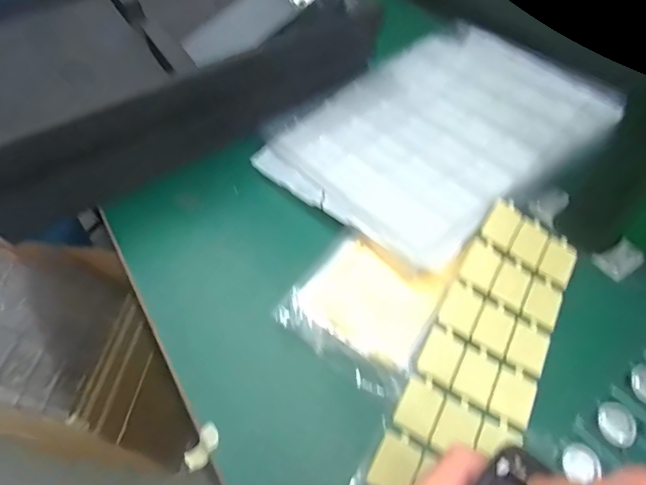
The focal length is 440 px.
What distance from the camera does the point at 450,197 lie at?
39.1 cm

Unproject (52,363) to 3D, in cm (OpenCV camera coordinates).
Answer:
(-46.3, 20.7, 75.8)

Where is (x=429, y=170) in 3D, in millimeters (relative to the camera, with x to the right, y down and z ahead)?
(99, -67, 412)

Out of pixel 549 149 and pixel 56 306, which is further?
pixel 56 306

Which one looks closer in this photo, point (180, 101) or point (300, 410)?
point (300, 410)

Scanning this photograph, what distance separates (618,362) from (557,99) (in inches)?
10.87

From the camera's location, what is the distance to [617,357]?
0.34 metres

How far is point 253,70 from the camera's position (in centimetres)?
42.6

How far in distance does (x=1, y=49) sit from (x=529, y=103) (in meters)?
0.56

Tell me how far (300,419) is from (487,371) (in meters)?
0.14

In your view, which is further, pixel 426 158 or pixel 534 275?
pixel 426 158

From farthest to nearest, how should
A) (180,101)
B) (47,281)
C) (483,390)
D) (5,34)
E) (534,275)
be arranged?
(47,281) → (5,34) → (180,101) → (534,275) → (483,390)

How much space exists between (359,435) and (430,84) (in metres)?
0.37

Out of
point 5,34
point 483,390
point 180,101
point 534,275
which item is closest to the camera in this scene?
point 483,390

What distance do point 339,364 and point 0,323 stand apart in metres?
0.67

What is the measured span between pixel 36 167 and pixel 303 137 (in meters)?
0.24

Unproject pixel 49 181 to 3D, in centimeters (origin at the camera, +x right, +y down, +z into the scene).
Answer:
(-24.8, -5.6, 40.3)

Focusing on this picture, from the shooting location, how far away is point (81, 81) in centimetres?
43.1

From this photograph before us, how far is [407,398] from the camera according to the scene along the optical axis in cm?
31.4

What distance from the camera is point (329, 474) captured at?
0.980 feet

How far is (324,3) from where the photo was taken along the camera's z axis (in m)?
0.43

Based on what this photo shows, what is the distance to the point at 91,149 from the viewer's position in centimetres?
40.2

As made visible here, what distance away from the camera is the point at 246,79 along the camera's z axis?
42.8 centimetres
